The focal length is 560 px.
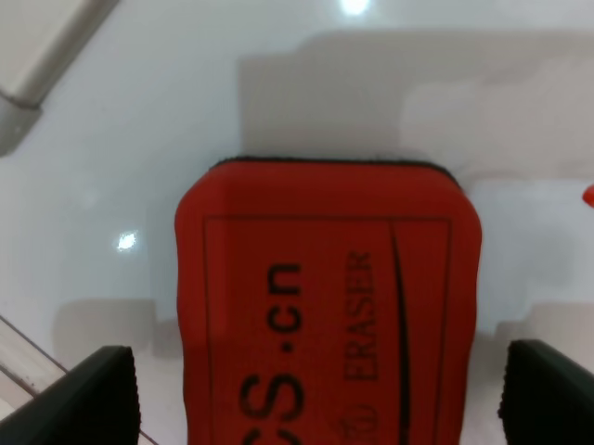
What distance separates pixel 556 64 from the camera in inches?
4.38

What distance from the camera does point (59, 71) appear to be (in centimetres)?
11.9

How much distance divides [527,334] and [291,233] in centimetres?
6.3

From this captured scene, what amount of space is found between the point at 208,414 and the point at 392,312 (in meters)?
0.04

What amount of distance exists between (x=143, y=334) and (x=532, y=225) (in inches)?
3.62

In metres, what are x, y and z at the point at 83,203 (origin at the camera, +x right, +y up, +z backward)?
(-0.048, 0.004, -0.128)

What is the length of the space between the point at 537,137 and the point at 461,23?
0.091 feet

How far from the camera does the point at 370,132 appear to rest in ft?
0.39

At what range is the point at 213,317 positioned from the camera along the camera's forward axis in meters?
0.11

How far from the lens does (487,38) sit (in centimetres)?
11.1

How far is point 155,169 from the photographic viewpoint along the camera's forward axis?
0.407 ft

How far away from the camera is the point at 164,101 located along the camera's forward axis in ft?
0.39

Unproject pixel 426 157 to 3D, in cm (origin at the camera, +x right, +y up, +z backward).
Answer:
(2.7, 1.3, -11.9)

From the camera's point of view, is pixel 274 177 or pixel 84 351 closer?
pixel 274 177

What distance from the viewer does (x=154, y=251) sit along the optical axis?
13.0 cm

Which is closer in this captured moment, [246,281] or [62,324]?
[246,281]

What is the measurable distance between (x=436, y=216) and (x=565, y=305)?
1.81 inches

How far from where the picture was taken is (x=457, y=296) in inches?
4.14

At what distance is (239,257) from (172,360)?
4.7 cm

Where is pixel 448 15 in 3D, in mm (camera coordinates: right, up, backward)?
(30, 40, -110)
